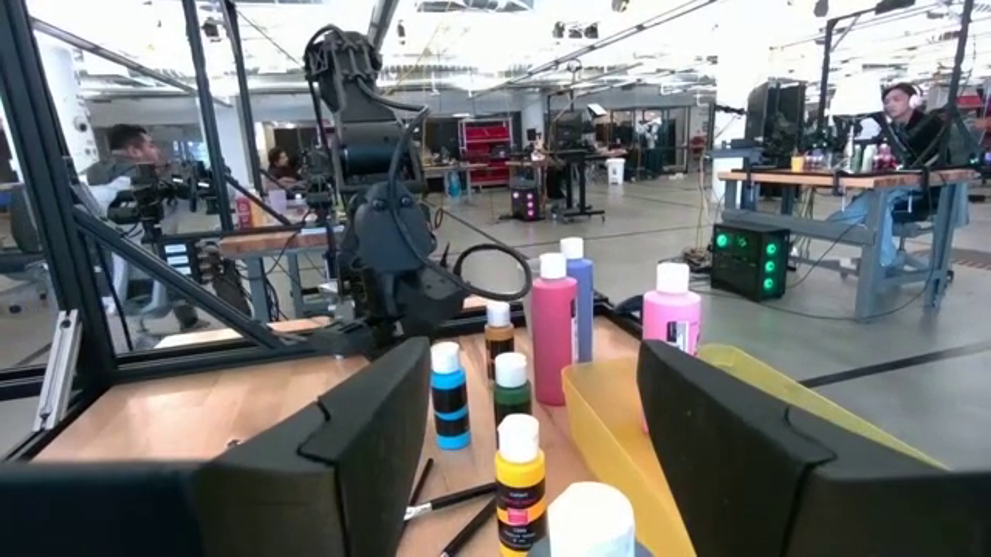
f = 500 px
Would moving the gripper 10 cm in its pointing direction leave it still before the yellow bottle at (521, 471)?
yep

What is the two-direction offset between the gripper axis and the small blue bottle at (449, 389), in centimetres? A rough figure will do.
Go 5 cm left and 20 cm down.

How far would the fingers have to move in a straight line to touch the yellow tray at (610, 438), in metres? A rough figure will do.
roughly 0.29 m

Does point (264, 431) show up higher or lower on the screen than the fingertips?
Point (264, 431) is lower in the photo.

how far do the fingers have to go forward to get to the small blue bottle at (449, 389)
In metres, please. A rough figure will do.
0.30 m or so.

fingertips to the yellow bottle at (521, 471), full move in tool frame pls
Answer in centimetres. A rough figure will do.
It's 1 cm right, 18 cm down and 16 cm forward.

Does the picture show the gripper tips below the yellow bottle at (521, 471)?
Nope.

